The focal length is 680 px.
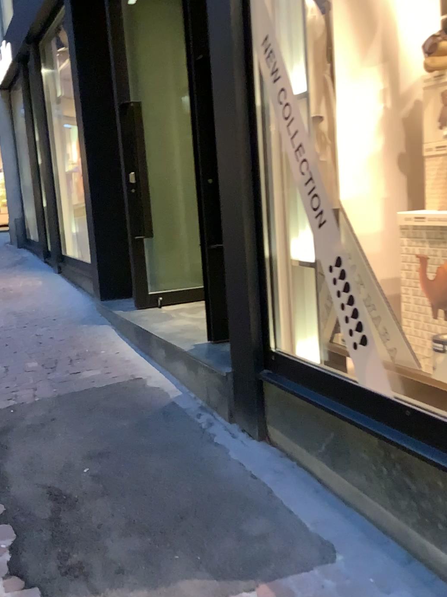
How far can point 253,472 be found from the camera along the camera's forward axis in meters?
2.76

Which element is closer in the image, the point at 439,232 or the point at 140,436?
the point at 439,232

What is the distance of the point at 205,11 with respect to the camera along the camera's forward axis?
316 centimetres

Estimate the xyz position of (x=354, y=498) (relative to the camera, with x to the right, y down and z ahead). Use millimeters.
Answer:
(461, 702, 2419)

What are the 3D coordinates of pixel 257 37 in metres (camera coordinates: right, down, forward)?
(0.14, -1.05, 2.75)

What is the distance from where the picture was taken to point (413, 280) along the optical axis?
9.90 ft

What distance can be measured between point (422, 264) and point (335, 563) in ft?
4.42

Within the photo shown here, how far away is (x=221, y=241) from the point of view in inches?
122

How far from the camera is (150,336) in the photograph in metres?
4.38

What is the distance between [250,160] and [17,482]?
163 centimetres

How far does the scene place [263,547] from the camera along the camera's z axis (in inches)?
87.7

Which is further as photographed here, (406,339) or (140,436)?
(140,436)

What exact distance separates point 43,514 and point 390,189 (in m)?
2.07

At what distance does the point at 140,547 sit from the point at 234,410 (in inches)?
40.3

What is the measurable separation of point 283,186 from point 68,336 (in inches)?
104

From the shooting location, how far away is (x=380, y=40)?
315 centimetres

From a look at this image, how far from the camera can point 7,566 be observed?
2210 mm

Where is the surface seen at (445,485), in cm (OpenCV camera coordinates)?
(63, 53, 196)

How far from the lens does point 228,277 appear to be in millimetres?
3058

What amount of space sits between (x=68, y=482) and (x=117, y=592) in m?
0.79
